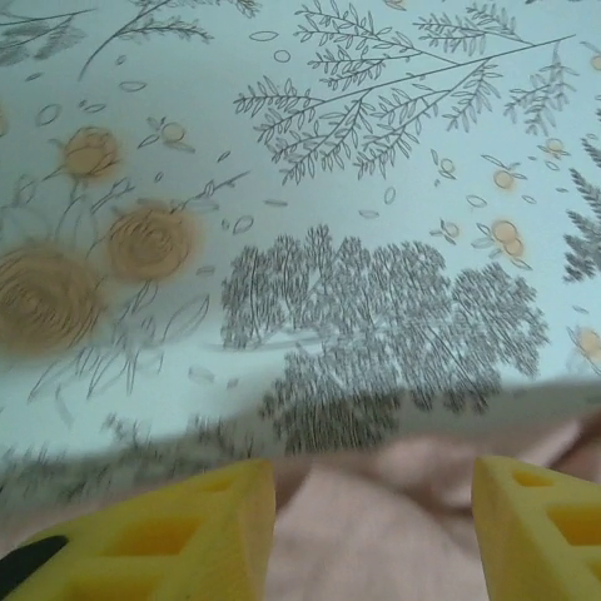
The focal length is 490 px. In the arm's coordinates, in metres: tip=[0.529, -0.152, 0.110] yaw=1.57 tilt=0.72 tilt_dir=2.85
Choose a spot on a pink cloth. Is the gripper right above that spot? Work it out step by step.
Pink cloth: at (376, 525)
Spot straight below the gripper: (316, 452)
Offset right in the image ≈ 0.017 m
Offset up in the image ≈ -0.022 m
Image right, in the arm's axes = (cos(yaw), sin(yaw)) = (cos(1.57), sin(1.57)) = (0.001, 1.000)
Image up, in the arm's axes = (-sin(yaw), cos(yaw)) = (-1.000, 0.001)
Move = offset right · image right + offset up · image up = 0.017 · (0.001, 1.000) + (-0.022) · (-1.000, 0.001) = (0.022, 0.017) m
New position = tip + move = (0.529, -0.152) + (0.022, 0.017) = (0.551, -0.135) m
Distance to move = √(0.022² + 0.017²) = 0.028 m
Lined up (within 0.02 m)? 0.028 ≥ 0.02, so no
